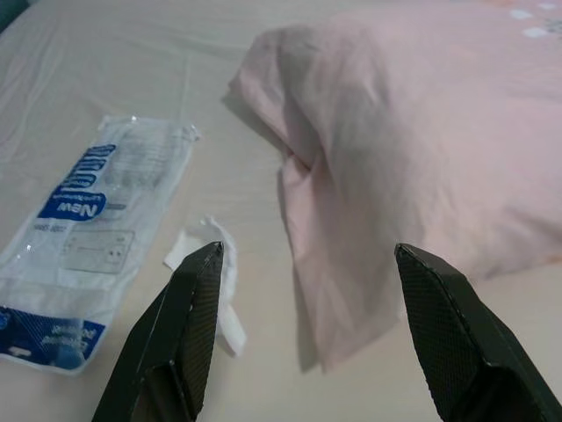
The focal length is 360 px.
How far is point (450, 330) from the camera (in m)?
0.077
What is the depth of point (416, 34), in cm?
37.1
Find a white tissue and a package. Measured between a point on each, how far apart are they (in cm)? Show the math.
White tissue: at (209, 232), depth ≈ 37.3 cm
Package: at (71, 261), depth ≈ 38.8 cm
Gap across the image ≈ 15.6 cm
Depth gap = 38.8 - 37.3 = 1.5 cm
Total distance = √(gap across the image² + depth gap²) = √(15.6² + 1.5²) = 15.7 cm
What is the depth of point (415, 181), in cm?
28.1
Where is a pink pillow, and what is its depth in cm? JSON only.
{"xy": [416, 113], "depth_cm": 30.8}
